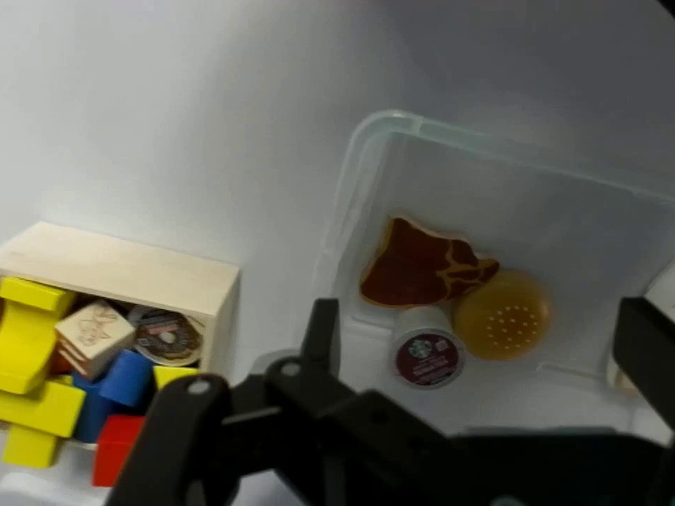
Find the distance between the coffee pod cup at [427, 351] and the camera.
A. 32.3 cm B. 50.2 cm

A

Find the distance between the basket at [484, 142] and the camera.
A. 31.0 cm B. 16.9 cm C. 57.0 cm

A

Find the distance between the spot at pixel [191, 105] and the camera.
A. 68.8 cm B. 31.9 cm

B

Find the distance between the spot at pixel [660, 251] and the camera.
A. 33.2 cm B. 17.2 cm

A

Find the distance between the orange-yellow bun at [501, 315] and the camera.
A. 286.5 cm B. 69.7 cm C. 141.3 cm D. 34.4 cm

D

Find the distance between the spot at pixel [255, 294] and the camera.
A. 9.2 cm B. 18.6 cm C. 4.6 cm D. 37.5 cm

D

